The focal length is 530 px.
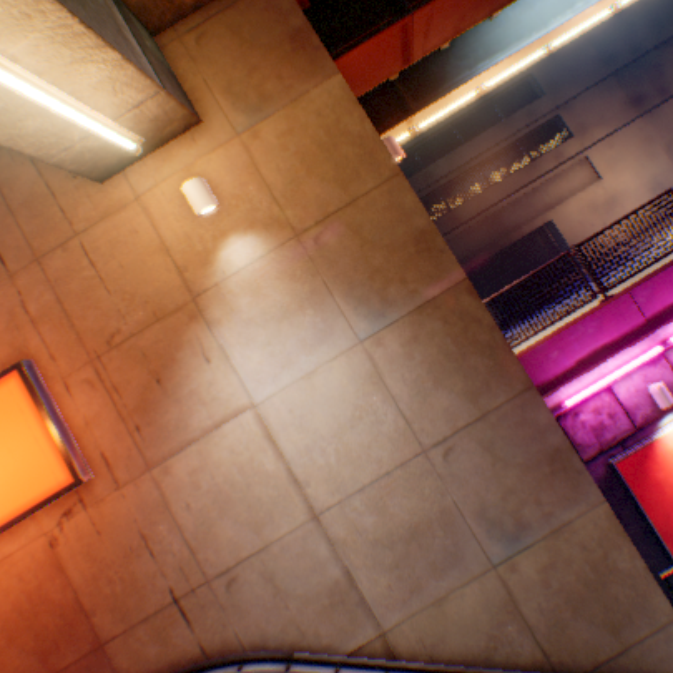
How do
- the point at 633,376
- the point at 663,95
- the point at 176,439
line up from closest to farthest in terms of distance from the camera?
the point at 176,439
the point at 633,376
the point at 663,95

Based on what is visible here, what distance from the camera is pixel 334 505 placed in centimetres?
667

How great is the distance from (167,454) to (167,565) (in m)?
1.30

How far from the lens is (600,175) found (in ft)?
94.1

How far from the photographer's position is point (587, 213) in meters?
29.0

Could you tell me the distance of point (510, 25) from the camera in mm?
14154

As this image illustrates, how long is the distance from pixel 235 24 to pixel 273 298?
11.6ft

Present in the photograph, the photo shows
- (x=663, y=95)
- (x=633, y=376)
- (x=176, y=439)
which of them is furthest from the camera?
(x=663, y=95)

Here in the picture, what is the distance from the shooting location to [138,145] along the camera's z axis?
6.30 meters

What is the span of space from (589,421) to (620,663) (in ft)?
15.3

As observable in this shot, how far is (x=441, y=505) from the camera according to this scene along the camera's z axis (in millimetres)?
6468

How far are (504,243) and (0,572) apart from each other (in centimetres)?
2773

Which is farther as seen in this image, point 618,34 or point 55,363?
point 618,34

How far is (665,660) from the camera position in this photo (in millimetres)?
6179

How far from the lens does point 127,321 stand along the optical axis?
695 cm

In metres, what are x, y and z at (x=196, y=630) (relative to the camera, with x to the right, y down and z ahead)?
(-1.59, 3.39, 7.04)

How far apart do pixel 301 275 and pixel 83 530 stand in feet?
13.4

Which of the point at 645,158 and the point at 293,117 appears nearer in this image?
the point at 293,117

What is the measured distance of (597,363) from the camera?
10.0 meters

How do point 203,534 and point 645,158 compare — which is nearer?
point 203,534

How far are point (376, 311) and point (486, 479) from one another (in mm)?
2345

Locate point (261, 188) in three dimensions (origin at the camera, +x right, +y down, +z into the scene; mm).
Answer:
(-906, -1884, 6567)

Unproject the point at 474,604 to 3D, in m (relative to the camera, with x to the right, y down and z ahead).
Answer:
(1.64, 3.02, 6.48)
